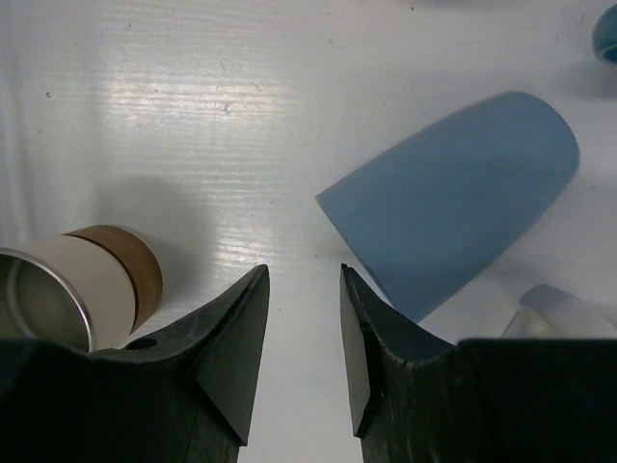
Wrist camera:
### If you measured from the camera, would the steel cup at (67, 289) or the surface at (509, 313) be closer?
It looks like the steel cup at (67, 289) is nearer.

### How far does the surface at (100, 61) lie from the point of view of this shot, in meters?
About 0.215m.

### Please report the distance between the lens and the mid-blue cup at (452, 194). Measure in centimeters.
Its depth is about 21.6cm.

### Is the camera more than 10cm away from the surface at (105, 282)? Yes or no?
yes

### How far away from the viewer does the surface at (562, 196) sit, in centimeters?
Around 21.3cm.

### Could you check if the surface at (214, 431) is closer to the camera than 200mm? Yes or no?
yes

